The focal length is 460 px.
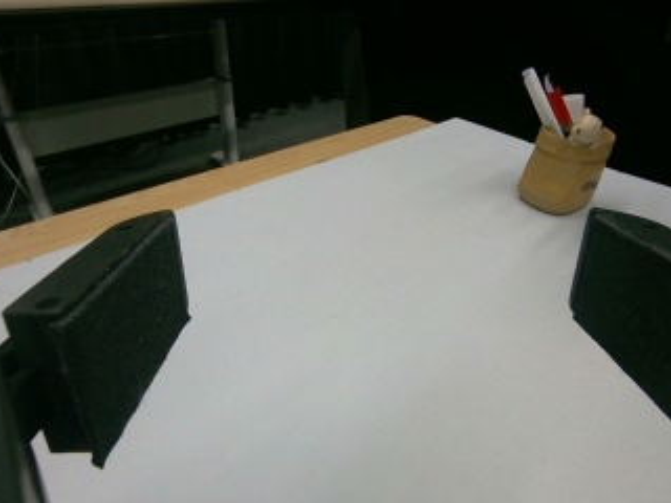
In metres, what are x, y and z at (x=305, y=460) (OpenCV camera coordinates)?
(-0.016, 0.111, 0.242)

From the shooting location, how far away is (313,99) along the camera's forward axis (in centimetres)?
281.1

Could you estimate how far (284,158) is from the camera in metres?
0.608

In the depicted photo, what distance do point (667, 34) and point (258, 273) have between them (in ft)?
1.258

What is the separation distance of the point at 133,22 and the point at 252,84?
4.800 ft

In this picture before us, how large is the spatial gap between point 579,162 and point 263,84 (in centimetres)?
234.0

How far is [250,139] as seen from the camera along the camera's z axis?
93.03 inches

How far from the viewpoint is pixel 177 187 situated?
20.86 inches

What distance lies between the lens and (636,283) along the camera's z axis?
0.084 m

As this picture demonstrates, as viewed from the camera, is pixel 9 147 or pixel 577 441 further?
pixel 9 147

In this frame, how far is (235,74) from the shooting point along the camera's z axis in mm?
2381

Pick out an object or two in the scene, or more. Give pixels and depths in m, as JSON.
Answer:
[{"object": "tan pen cup", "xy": [565, 170], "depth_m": 0.443}]

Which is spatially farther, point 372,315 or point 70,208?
point 70,208

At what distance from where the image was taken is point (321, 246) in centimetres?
41.0

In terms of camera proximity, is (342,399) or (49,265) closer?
(342,399)

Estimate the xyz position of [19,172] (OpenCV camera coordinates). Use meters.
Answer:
(-1.131, -0.282, 1.646)

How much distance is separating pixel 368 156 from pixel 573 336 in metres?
0.342

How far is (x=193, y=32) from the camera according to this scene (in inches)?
81.97
